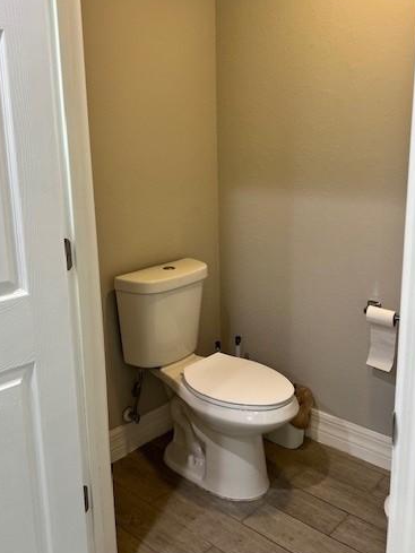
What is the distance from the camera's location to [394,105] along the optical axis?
76.5 inches

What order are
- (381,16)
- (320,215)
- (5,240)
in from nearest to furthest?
(5,240)
(381,16)
(320,215)

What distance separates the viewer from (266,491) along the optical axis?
215 centimetres

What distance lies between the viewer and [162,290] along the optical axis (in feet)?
7.03

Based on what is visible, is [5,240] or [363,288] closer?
[5,240]

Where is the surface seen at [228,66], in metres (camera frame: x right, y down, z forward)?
(0.10, -0.99, 2.41)

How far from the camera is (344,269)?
7.30 feet

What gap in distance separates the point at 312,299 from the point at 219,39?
1284 mm

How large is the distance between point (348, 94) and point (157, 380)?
151 cm

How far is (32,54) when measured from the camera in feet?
3.95

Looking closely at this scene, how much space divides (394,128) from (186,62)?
38.0 inches

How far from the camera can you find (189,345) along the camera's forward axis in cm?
235

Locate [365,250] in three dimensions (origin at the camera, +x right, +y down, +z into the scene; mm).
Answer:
(645, -107, 2139)

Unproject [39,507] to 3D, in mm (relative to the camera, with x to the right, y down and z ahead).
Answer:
(-451, 616, 1444)

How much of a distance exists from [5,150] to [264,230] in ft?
4.77

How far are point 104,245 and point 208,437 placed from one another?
2.89 ft

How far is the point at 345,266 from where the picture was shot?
87.3 inches

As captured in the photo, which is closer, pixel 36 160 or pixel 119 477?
pixel 36 160

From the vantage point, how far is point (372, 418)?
2283 mm

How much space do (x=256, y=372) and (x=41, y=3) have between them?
60.1 inches

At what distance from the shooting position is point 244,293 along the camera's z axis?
2.61 meters

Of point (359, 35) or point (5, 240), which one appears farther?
point (359, 35)

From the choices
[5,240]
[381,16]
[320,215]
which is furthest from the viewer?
[320,215]
